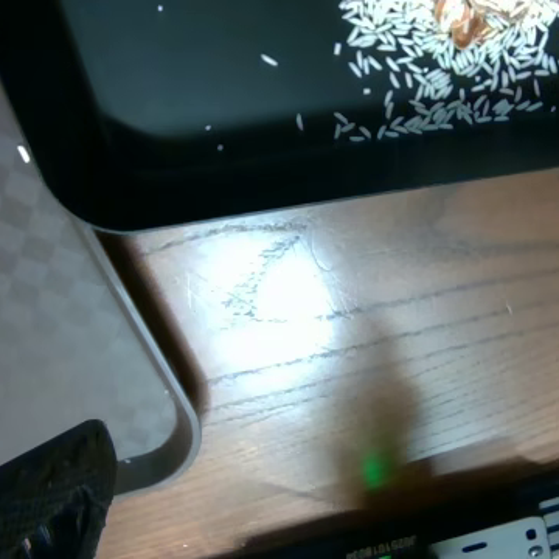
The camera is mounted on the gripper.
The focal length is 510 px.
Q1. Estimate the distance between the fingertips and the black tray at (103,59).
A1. 0.177 m

